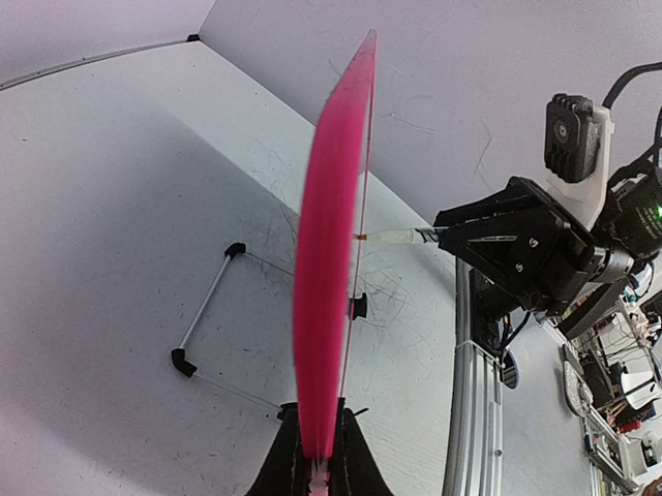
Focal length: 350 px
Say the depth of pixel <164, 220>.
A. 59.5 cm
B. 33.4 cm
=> B
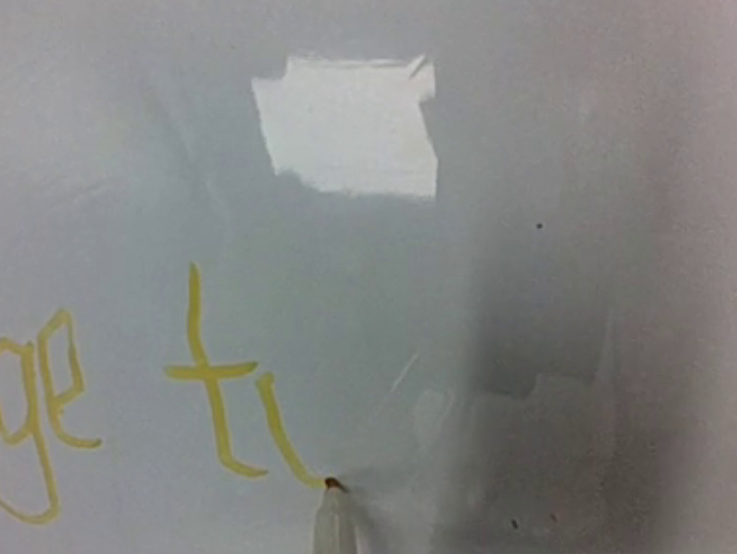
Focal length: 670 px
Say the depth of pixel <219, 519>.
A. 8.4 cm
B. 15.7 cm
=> B
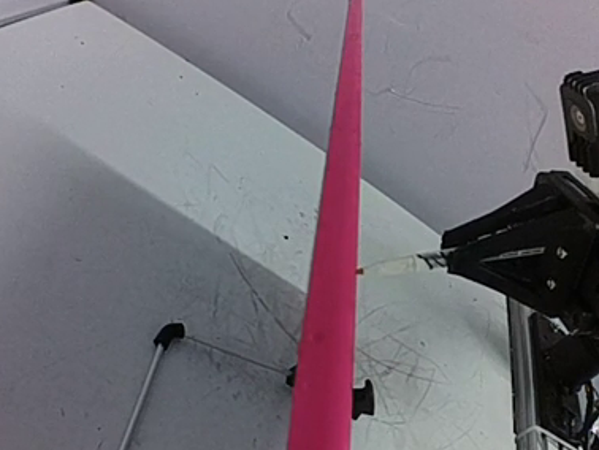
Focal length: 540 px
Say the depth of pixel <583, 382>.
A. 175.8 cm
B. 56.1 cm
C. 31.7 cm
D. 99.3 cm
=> B
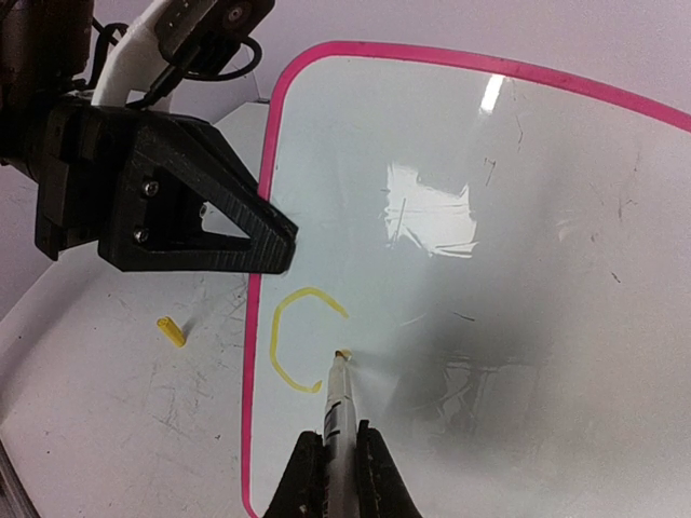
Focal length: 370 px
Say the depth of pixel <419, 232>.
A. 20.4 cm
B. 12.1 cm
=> B
